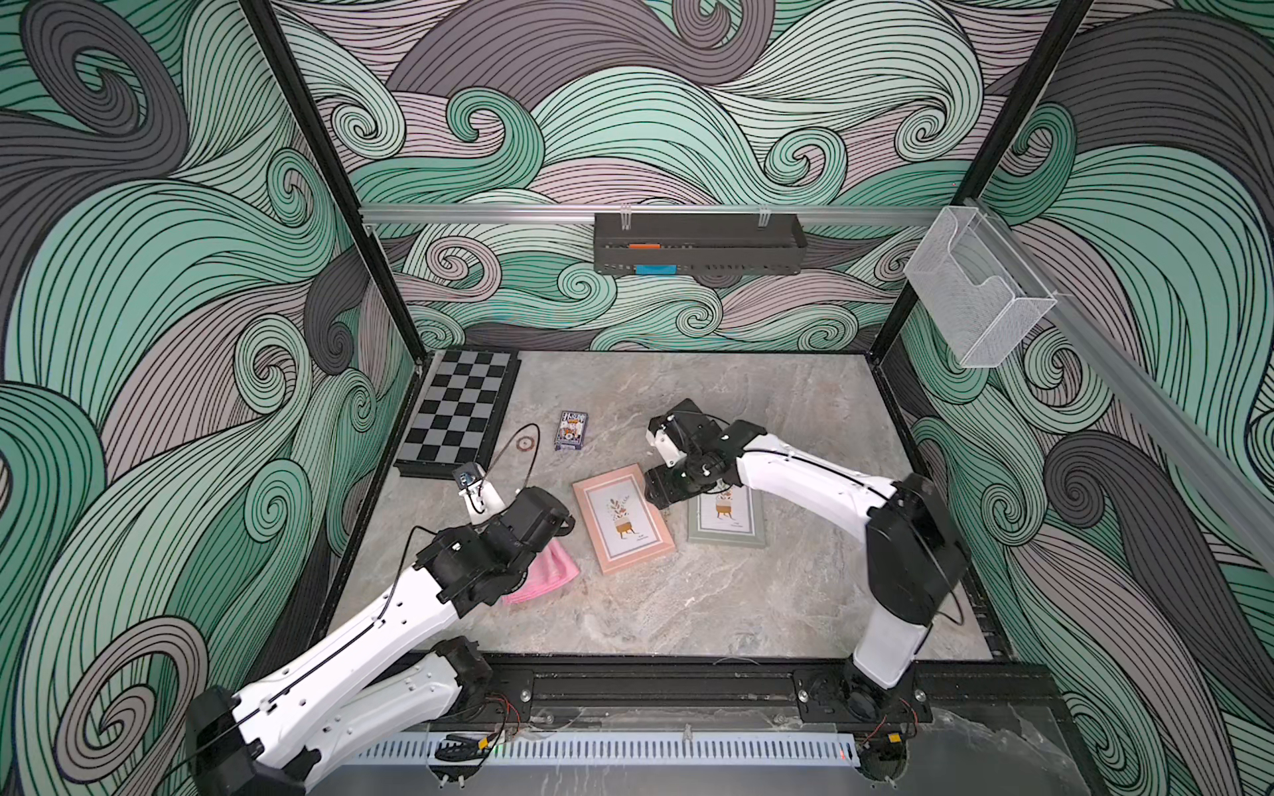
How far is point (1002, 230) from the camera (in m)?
0.848
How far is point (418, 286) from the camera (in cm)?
113.6
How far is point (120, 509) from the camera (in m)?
0.534
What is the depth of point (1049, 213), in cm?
77.8
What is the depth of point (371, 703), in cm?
53.8
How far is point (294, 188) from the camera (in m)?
0.821
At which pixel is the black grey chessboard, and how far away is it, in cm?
(464, 391), 111.0 cm
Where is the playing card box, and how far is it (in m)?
(570, 436), 1.051 m
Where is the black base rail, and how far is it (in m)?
(513, 691), 0.746 m
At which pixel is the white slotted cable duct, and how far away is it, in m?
(399, 751), 0.707 m
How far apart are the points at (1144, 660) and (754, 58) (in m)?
1.025
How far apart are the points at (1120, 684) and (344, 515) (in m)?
1.288
